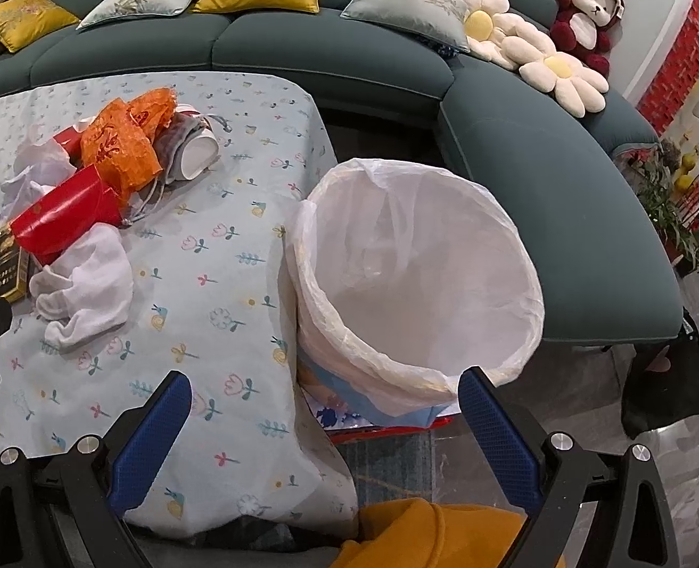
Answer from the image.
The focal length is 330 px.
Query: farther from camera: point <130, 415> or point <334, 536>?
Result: point <334, 536>
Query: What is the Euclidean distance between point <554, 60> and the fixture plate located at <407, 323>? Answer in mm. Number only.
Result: Not in view
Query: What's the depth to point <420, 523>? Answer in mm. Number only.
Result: 179
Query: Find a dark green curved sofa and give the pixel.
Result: <325, 42>
